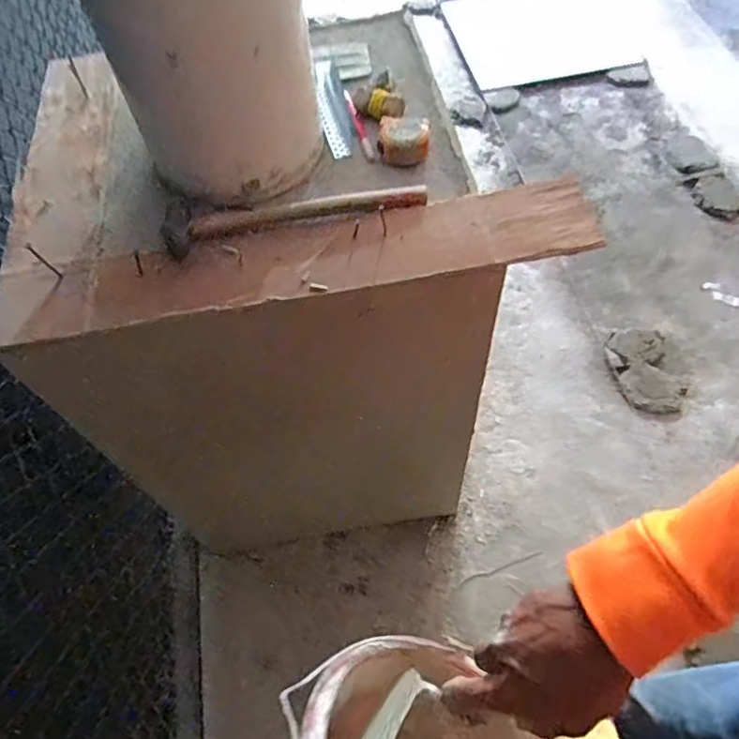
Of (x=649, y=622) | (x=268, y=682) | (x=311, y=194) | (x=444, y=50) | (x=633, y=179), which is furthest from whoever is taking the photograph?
(x=444, y=50)

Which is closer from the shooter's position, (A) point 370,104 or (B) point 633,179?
(A) point 370,104

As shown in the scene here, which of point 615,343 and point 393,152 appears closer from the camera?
point 393,152

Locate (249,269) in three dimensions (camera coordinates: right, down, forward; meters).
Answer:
(-0.129, -0.108, 0.638)

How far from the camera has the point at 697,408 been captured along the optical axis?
1.41 meters

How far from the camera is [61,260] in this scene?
26.27 inches

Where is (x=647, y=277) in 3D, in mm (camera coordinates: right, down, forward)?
(748, -248, 1592)

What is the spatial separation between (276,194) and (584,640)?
55.0 cm

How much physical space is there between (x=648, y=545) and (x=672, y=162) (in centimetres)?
178.7

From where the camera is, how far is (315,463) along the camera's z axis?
1272mm

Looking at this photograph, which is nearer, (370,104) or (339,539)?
(370,104)

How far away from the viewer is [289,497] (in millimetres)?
1291

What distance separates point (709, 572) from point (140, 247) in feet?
2.00

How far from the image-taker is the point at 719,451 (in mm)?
1321

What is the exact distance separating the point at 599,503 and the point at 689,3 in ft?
6.33

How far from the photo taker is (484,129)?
192.1 cm

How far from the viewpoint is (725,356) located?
1.48 meters

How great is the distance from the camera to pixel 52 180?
74.1cm

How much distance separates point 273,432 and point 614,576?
95.8 centimetres

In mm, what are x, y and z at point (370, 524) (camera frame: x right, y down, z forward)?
(3, 343, 1309)

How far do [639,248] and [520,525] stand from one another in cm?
85.6

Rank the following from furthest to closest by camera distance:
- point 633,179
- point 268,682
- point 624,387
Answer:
point 633,179 → point 624,387 → point 268,682

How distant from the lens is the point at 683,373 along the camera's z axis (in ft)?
4.79
